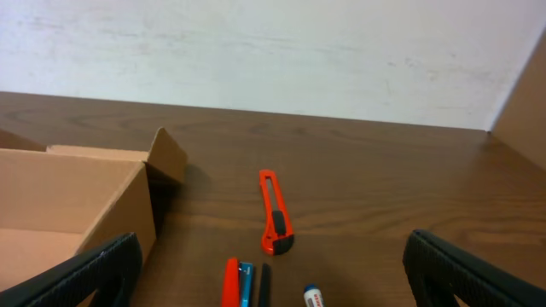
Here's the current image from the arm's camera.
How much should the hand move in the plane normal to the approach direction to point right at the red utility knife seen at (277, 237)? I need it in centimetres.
Right by 0.7 cm and down by 13.9 cm.
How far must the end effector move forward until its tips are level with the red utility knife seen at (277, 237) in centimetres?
Roughly 16.5 cm.
